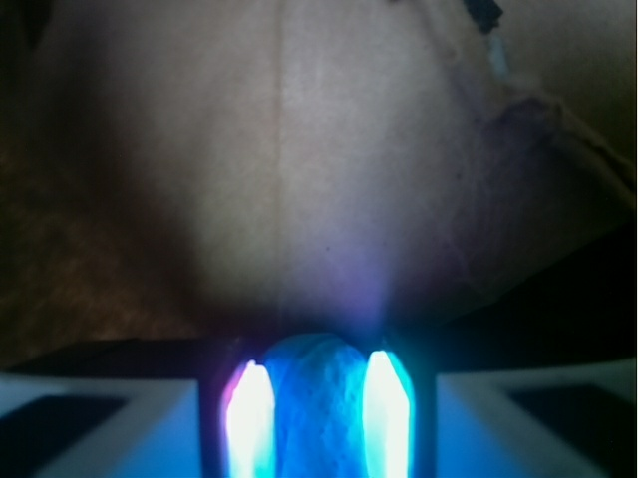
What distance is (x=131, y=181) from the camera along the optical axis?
67 millimetres

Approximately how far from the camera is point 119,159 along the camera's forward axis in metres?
0.065

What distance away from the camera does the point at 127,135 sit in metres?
0.062

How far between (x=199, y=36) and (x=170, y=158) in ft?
0.073

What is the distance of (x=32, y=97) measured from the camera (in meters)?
0.065

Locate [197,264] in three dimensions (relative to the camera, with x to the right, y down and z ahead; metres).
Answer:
(-0.023, 0.004, 0.071)

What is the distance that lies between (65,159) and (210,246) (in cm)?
3.9

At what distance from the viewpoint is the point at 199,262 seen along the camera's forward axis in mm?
70

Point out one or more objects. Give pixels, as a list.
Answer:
- blue ball [319,408]

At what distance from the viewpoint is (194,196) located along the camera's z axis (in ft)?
0.208

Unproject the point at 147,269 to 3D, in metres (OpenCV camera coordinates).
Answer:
(-0.036, 0.006, 0.075)

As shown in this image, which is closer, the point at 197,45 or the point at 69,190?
the point at 197,45

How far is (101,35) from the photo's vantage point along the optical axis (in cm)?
5.4

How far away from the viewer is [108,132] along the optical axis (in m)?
0.063
